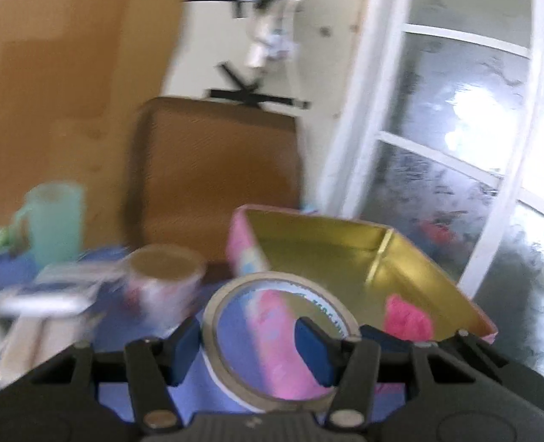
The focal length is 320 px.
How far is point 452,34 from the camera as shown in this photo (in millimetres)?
491

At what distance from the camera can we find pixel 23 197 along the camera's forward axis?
0.36m

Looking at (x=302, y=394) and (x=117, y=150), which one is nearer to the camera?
(x=302, y=394)

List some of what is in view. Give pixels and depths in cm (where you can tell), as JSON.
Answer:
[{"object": "blue tabletop", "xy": [178, 392]}, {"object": "off-white tape ring", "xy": [279, 336]}, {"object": "mint-green mug", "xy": [56, 221], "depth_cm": 32.4}, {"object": "pink tin", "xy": [246, 240], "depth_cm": 37.7}]

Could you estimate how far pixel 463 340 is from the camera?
157 mm

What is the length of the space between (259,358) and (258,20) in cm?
51.6

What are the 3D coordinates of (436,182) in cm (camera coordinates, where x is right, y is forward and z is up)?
(33.2, 57.2, 8.4)

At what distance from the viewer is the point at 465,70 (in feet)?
1.60

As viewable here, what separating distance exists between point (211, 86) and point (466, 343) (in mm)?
497

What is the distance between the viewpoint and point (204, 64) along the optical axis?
1.510ft

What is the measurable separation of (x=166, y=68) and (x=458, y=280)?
2.097ft

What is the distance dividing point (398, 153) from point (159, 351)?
657 mm

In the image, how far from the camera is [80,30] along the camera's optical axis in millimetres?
314

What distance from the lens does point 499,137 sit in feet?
1.48

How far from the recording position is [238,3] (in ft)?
1.45

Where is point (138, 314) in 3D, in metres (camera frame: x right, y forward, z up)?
(-0.134, 0.286, -0.093)

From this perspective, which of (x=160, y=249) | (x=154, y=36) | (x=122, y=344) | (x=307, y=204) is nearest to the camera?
(x=122, y=344)

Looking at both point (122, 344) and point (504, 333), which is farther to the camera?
point (504, 333)
